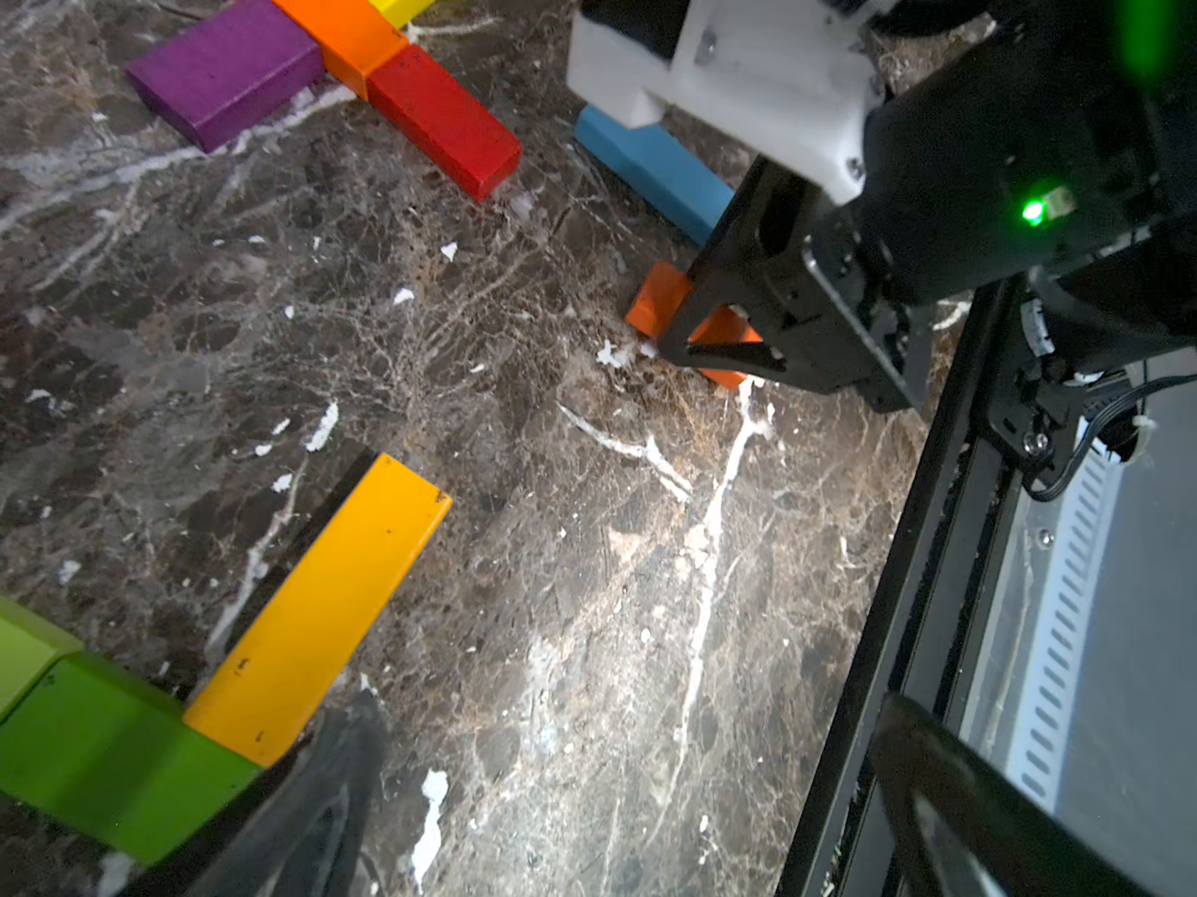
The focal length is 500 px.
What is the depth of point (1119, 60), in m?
0.10
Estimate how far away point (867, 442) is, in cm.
27.4
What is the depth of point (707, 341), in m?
0.22
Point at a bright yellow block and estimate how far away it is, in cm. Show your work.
Pixel: (253, 708)
Endpoints: (282, 583), (360, 642)
Span in pixels = √((360 − 282)² + (642 − 583)²) = 98 px
Physical span ≈ 3.0 cm
Distance = focal length × physical span ÷ span in pixels = 500 × 3.0 ÷ 98 = 15.3 cm
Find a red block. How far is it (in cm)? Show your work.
Pixel: (414, 91)
Endpoints: (418, 148), (469, 93)
Span in pixels = √((469 − 418)² + (148 − 93)²) = 75 px
Physical span ≈ 3.2 cm
Distance = focal length × physical span ÷ span in pixels = 500 × 3.2 ÷ 75 = 21.3 cm
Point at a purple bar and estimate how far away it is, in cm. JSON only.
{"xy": [234, 66], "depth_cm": 18.9}
